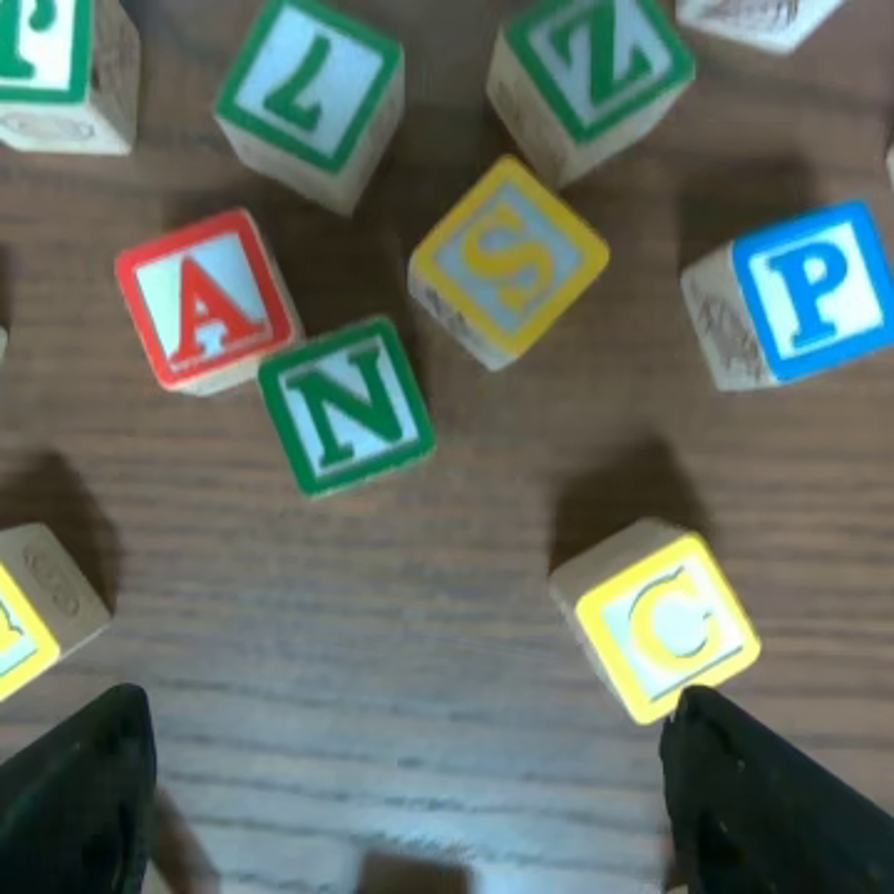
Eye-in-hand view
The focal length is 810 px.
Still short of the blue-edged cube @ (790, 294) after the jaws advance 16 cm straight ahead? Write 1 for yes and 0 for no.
0

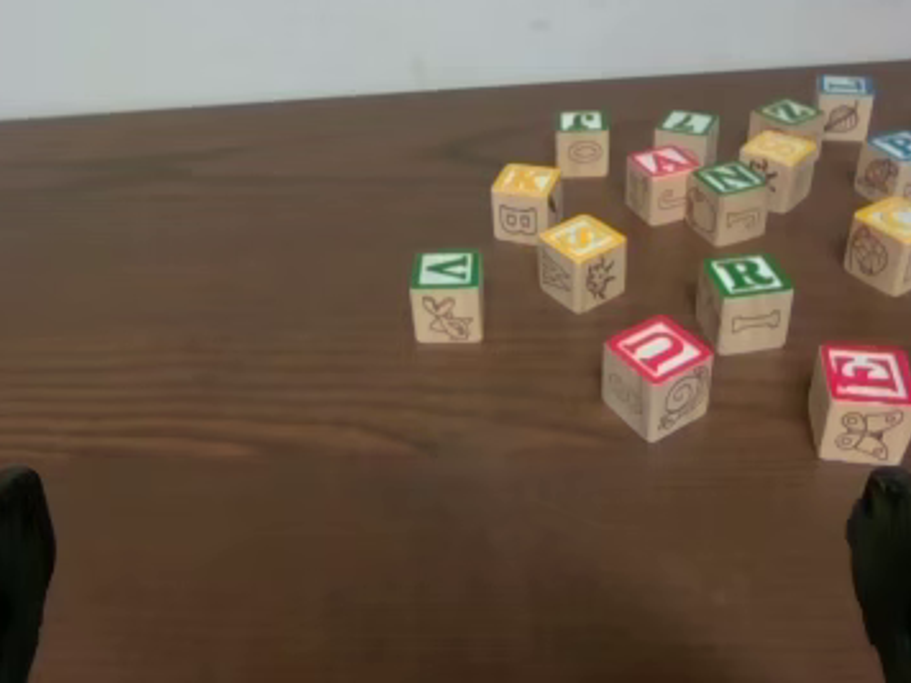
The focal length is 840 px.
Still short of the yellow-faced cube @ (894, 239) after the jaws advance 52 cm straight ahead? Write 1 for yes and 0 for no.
0

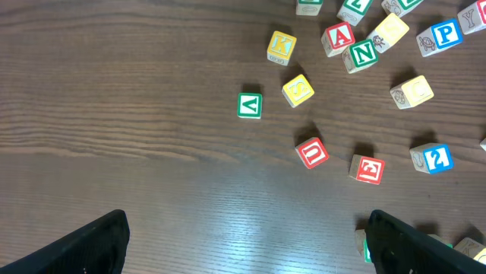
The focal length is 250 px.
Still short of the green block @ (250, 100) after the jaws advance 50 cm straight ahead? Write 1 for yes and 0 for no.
0

